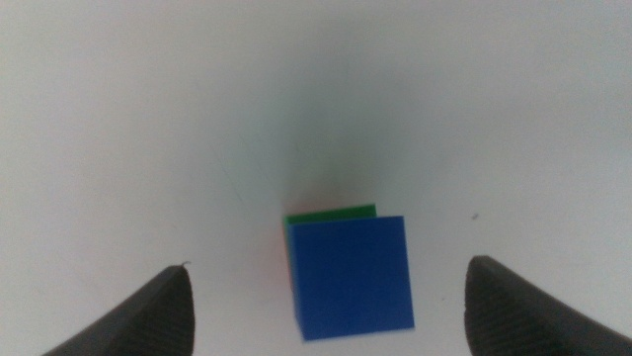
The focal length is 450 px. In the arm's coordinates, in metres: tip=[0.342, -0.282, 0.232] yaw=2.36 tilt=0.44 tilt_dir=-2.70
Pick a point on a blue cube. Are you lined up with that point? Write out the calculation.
Blue cube: at (352, 277)
Where the gripper would land: (295, 254)
Gap right in the picture ~ 0.026 m
Gap up in the picture ~ -0.012 m
Picture right, in the arm's axes = (cos(yaw), sin(yaw)) = (cos(2.36), sin(2.36)) = (-0.710, 0.704)
Picture up, in the arm's axes = (-sin(yaw), cos(yaw)) = (-0.704, -0.710)
Move = gap right * picture right + gap up * picture up = 0.026 * (-0.710, 0.704) + (-0.012) * (-0.704, -0.710) = (-0.010, 0.027) m
Target = tip + move = (0.342, -0.282) + (-0.010, 0.027) = (0.332, -0.255) m
Length of the move = sqrt((-0.010)**2 + 0.027**2) = 0.029 m
Lined up (within 0.02 m)? 0.029 >= 0.02, so no
